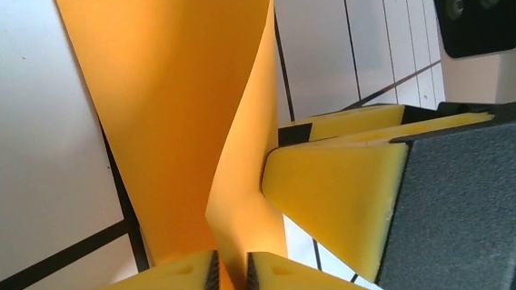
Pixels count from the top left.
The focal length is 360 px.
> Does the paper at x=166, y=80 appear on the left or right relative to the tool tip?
left
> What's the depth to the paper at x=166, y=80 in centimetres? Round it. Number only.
11
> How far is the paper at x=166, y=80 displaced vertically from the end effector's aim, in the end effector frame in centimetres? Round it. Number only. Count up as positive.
4
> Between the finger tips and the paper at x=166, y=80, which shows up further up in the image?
the paper at x=166, y=80
